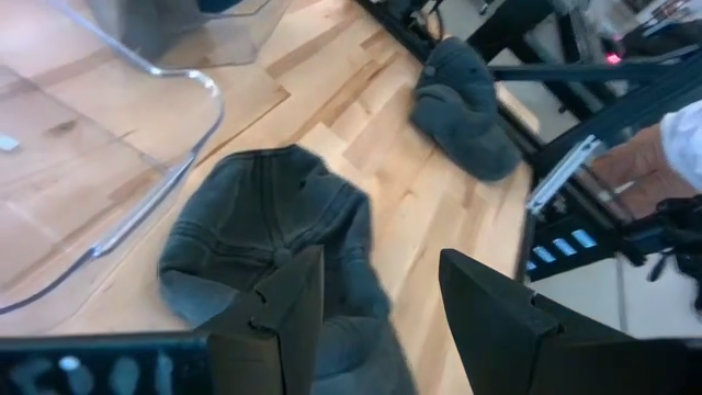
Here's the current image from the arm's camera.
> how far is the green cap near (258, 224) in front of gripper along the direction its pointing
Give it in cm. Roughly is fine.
About 19 cm.
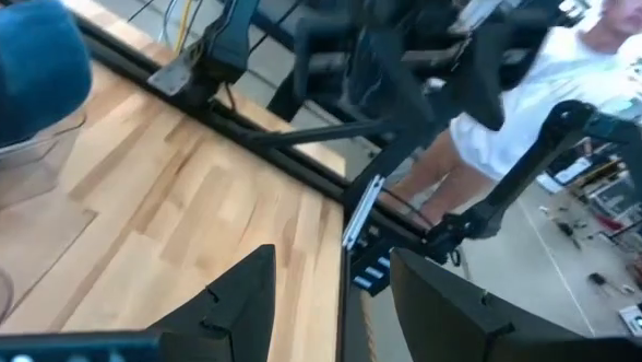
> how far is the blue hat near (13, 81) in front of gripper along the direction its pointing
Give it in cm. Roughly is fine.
About 27 cm.
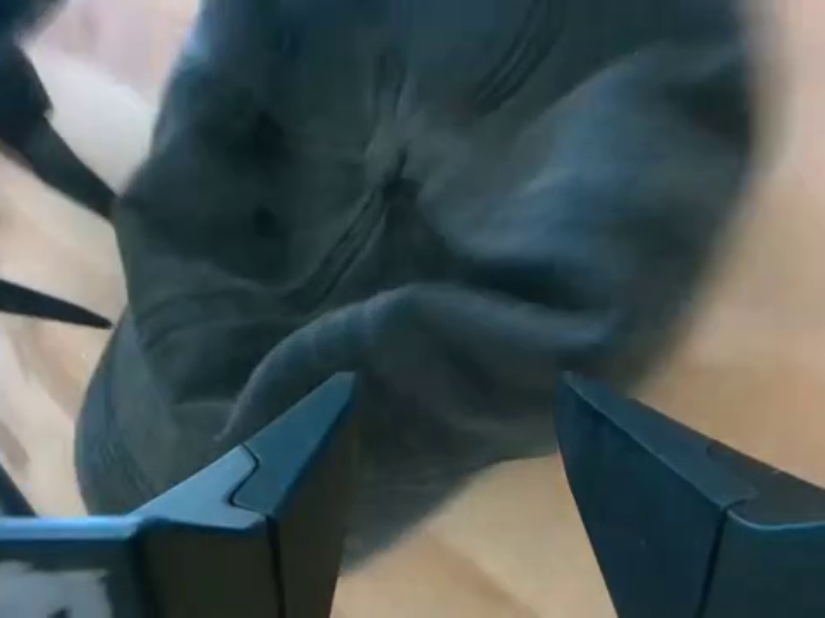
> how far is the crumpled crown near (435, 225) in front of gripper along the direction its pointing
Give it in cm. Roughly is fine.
About 7 cm.
